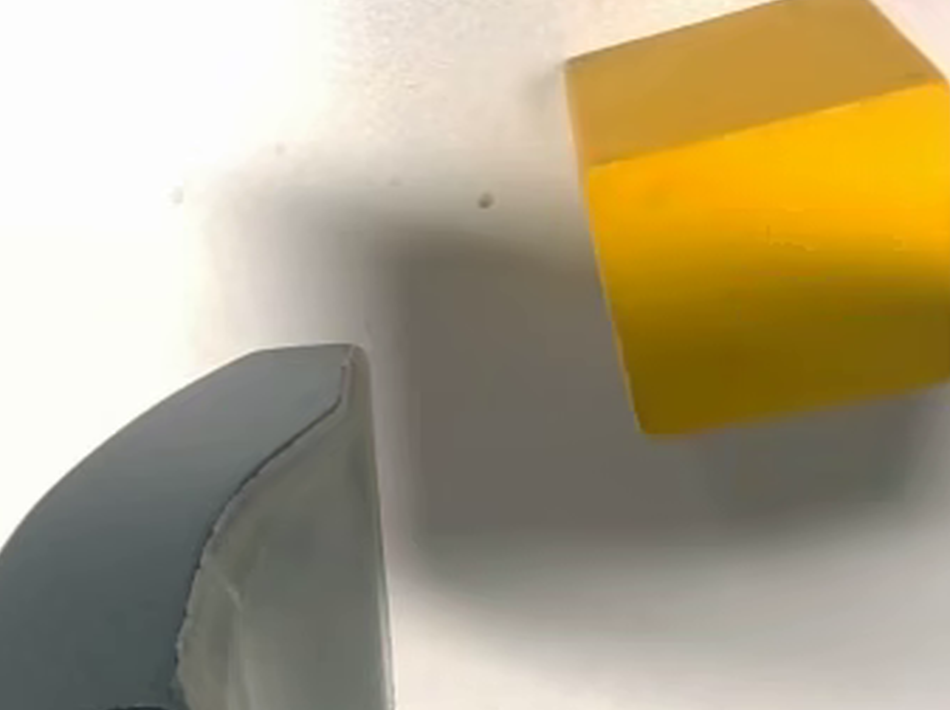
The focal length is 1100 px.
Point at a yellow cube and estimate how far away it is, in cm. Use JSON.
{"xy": [768, 153], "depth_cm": 12.4}
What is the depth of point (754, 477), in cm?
19.9
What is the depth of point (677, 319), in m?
0.137
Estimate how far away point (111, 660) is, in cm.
7.9
